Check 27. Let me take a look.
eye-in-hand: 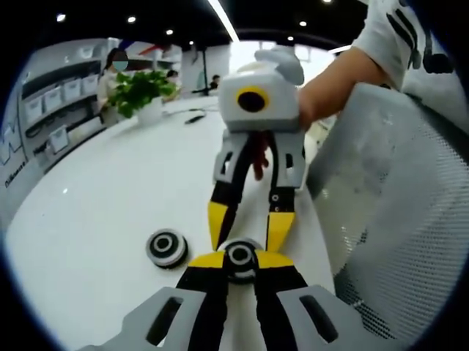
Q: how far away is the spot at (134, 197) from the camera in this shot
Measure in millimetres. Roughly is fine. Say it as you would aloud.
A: Two hundred twelve millimetres.
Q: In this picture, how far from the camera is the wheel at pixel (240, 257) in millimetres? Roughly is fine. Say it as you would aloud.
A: One hundred twenty-five millimetres.
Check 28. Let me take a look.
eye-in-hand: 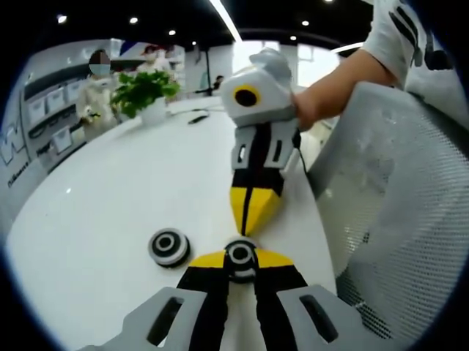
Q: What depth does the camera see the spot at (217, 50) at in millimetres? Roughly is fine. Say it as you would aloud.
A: Three thousand four hundred twenty-seven millimetres.
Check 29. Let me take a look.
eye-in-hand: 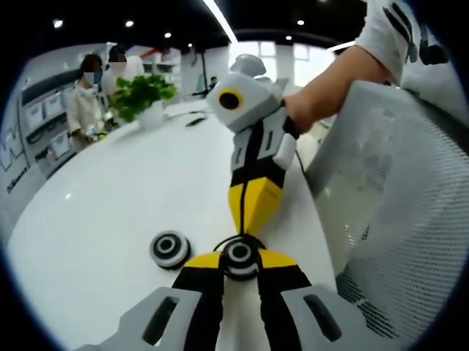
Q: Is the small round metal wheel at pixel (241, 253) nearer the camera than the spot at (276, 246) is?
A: Yep.
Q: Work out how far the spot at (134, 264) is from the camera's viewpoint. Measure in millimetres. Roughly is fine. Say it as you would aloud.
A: One hundred twenty-six millimetres.
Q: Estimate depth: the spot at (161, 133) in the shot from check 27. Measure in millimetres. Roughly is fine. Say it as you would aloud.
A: Four hundred ninety millimetres.
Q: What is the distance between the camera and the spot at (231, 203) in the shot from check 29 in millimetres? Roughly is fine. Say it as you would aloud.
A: One hundred fifty millimetres.
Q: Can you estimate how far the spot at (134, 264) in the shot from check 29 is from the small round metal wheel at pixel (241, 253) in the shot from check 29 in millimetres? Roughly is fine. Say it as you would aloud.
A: One hundred twenty-three millimetres.
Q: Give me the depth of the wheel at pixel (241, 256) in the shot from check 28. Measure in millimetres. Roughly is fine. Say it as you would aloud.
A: One hundred twenty-six millimetres.
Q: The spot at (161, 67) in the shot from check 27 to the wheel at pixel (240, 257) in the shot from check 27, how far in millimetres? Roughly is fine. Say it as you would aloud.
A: Four thousand seventy-nine millimetres.
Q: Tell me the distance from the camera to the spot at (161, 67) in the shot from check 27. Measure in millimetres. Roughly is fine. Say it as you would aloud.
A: Two thousand six hundred three millimetres.
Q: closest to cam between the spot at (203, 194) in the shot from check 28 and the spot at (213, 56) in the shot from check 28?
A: The spot at (203, 194) in the shot from check 28.
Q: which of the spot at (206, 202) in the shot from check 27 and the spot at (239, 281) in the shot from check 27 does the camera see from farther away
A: The spot at (206, 202) in the shot from check 27.
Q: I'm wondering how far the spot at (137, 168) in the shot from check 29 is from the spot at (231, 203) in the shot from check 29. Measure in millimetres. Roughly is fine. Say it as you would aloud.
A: Two hundred eighty-seven millimetres.
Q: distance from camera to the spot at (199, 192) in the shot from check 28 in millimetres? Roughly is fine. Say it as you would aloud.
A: Two hundred twenty-three millimetres.
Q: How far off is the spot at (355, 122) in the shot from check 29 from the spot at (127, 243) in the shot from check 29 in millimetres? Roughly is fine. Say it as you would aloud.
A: Three hundred forty-eight millimetres.
